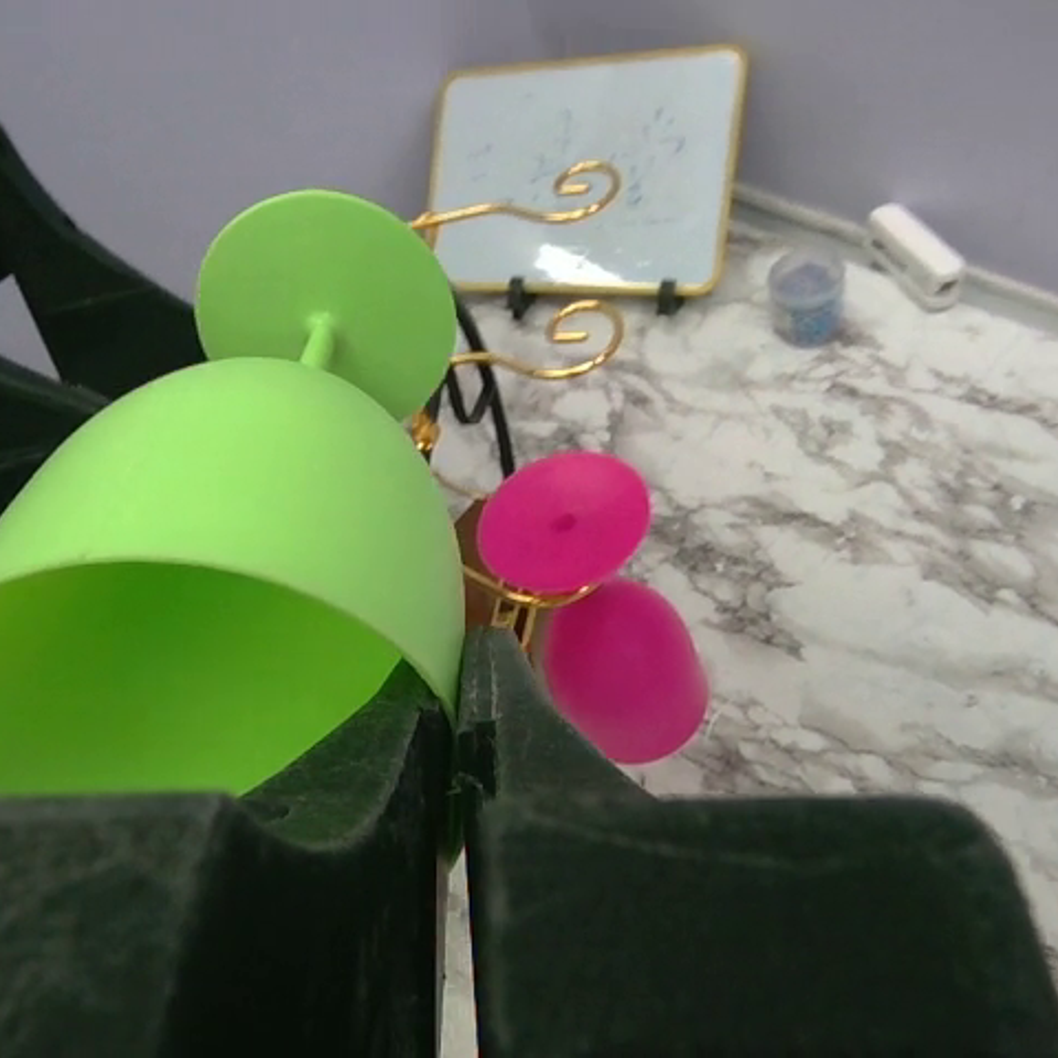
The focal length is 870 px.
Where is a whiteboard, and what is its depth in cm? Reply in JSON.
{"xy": [655, 111], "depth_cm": 76.4}
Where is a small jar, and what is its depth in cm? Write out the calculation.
Position in the image: (805, 276)
Edge pixels: (806, 250), (806, 347)
Apparent size = 347 - 250 = 97 px
Actual size ≈ 7.8 cm
Distance = focal length · actual size / apparent size = 870 · 7.8 / 97 = 70.0 cm
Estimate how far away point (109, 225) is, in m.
0.72
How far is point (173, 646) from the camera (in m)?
0.17
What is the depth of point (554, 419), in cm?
76.0
